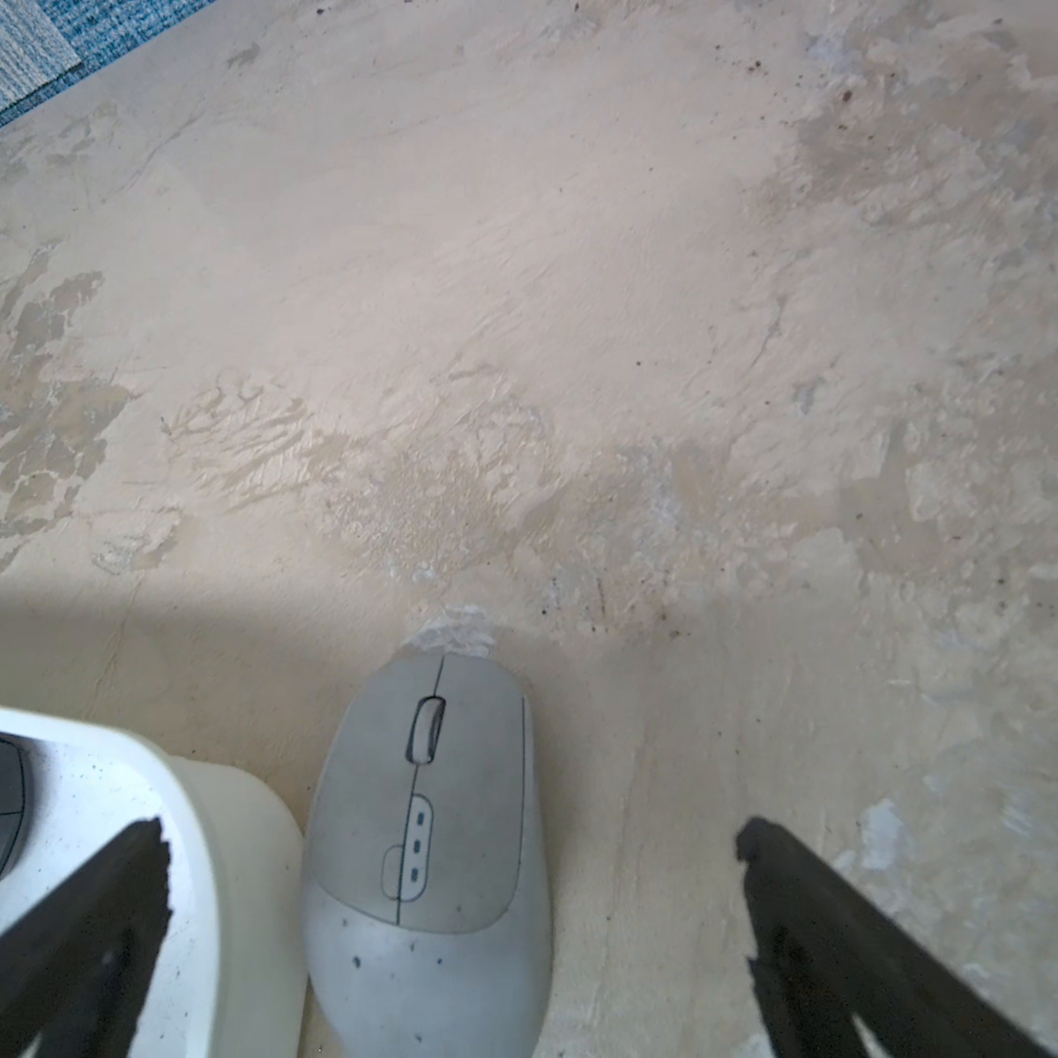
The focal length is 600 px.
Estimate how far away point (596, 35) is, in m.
0.276
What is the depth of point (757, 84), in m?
0.240
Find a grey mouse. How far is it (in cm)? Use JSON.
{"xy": [427, 824], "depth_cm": 15.2}
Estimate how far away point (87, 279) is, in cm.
33.8
